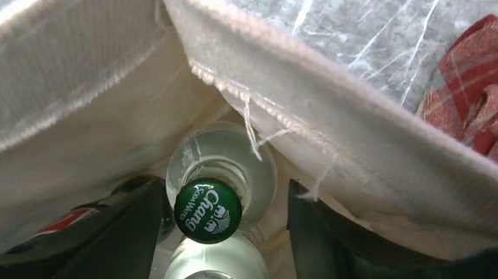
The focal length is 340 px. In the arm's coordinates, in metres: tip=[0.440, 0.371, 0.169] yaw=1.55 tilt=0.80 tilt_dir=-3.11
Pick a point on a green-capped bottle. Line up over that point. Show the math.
Green-capped bottle: pixel (220, 187)
Going straight down, the gripper lands at: (223, 188)
Error right in the picture ~ 0.001 m
Error up in the picture ~ 0.004 m
Picture right, in the arm's axes = (cos(yaw), sin(yaw)) = (cos(1.55), sin(1.55)) = (0.021, 1.000)
Picture up, in the arm's axes = (-sin(yaw), cos(yaw)) = (-1.000, 0.021)
Move = error right * picture right + error up * picture up = 0.001 * (0.021, 1.000) + 0.004 * (-1.000, 0.021) = (-0.004, 0.001) m
Target = tip + move = (0.440, 0.371) + (-0.004, 0.001) = (0.436, 0.372) m
Length of the move = sqrt((-0.004)**2 + 0.001**2) = 0.004 m
Already lined up (within 0.02 m)? 0.004 < 0.02, so yes
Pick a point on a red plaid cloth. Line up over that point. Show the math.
Red plaid cloth: pixel (463, 105)
Going straight down, the gripper lands at: (223, 188)
Error right in the picture ~ 0.182 m
Error up in the picture ~ 0.043 m
Picture right, in the arm's axes = (cos(yaw), sin(yaw)) = (cos(1.55), sin(1.55)) = (0.021, 1.000)
Picture up, in the arm's axes = (-sin(yaw), cos(yaw)) = (-1.000, 0.021)
Move = error right * picture right + error up * picture up = 0.182 * (0.021, 1.000) + 0.043 * (-1.000, 0.021) = (-0.039, 0.183) m
Target = tip + move = (0.440, 0.371) + (-0.039, 0.183) = (0.401, 0.554) m
Length of the move = sqrt((-0.039)**2 + 0.183**2) = 0.187 m
Already lined up (within 0.02 m)? 0.187 >= 0.02, so no
